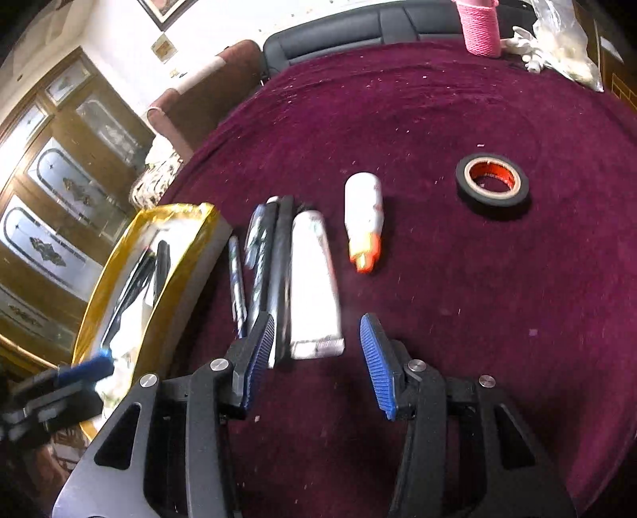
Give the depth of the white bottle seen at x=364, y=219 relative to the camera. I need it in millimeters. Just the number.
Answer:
153
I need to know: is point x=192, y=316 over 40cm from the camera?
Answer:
nope
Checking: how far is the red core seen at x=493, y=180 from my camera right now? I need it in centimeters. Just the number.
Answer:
14.9
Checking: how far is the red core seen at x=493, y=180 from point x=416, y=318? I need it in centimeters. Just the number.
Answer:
12.7
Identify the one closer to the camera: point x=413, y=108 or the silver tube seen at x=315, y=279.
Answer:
silver tube seen at x=315, y=279
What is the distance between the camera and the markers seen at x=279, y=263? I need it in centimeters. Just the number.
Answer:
17.3
